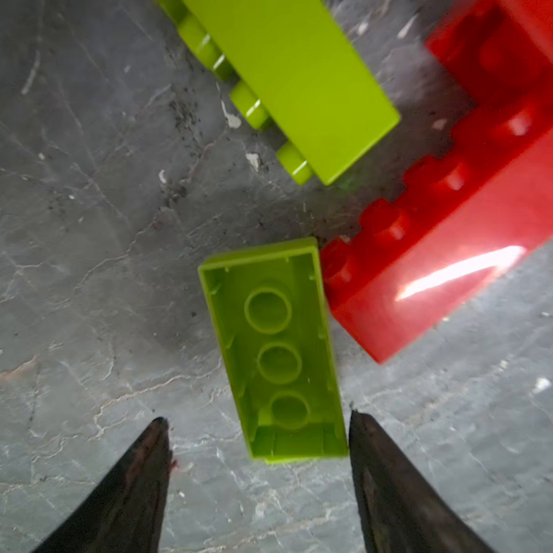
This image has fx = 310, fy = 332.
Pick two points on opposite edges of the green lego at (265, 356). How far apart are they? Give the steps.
Actual size ≈ 3.3 cm
Edge pixels: (224, 363), (330, 346)
Apparent size = √((330 − 224)² + (363 − 346)²) = 107 px
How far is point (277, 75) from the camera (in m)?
0.063
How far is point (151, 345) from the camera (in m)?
0.123
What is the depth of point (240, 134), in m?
0.096
